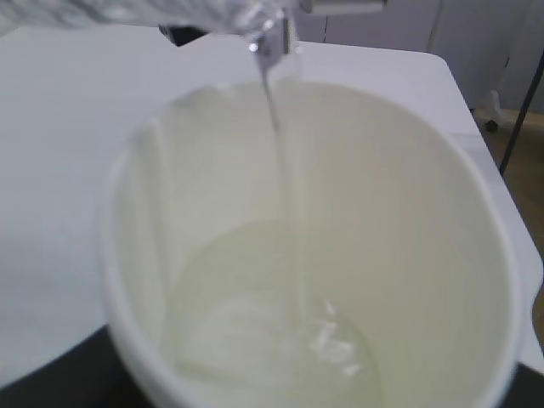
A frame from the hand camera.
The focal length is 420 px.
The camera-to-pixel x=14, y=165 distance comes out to 329 mm.
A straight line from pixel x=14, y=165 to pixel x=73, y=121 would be 72 mm long.
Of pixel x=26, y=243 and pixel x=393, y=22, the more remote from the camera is pixel x=393, y=22.
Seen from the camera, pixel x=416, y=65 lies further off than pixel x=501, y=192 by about 197 mm.
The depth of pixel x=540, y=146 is 1571 mm.
